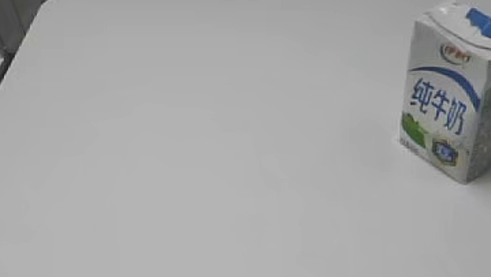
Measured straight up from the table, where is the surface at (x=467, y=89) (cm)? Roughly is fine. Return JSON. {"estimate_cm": 8}
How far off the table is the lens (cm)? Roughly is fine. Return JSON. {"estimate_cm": 34}
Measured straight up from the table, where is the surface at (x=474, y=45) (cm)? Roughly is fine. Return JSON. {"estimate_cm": 10}
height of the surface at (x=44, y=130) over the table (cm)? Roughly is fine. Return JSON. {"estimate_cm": 0}
